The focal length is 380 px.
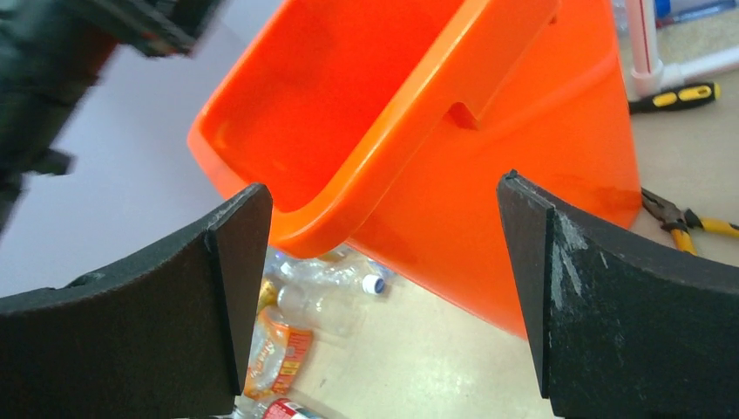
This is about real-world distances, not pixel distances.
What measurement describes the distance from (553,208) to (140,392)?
0.09 meters

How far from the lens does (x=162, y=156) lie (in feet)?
2.54

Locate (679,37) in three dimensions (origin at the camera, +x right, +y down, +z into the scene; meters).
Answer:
(0.400, -0.234, 0.494)

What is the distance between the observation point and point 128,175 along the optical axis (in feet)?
2.41

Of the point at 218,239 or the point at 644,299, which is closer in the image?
the point at 644,299

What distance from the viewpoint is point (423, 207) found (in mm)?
199

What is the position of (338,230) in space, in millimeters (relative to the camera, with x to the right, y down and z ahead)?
(-16, 6, 157)

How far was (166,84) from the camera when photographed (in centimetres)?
76.5

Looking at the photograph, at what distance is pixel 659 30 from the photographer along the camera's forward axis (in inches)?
19.88

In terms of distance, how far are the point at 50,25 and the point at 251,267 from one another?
8.77 inches

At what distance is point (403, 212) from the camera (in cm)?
19.3

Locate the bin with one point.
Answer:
(541, 130)

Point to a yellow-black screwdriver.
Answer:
(675,96)

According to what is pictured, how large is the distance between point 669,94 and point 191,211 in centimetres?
85.7

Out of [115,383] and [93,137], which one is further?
[93,137]

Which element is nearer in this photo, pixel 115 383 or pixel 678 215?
pixel 115 383

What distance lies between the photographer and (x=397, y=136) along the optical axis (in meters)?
0.15

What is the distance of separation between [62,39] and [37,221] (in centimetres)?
58.6

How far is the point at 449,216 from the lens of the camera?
21.1cm
